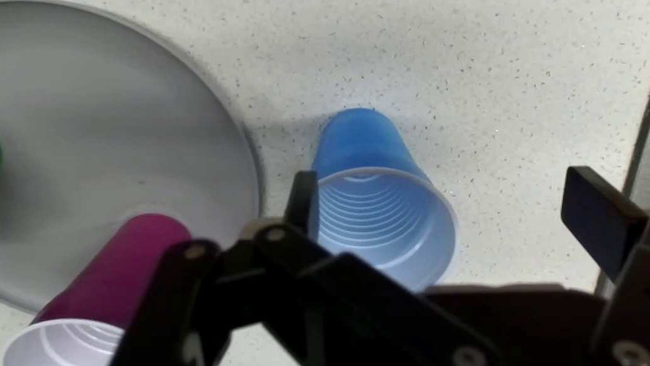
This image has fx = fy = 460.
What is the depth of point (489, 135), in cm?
33.7
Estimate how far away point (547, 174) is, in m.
0.352
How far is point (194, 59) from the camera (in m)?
0.309
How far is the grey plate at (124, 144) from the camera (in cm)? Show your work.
Real span ≈ 18.0 cm
Edges: (3, 155), (252, 155)
Span in pixels = 252 − 3 = 249 px
Distance = focal length × real span ÷ span in pixels = 460 × 18.0 ÷ 249 = 33.3 cm
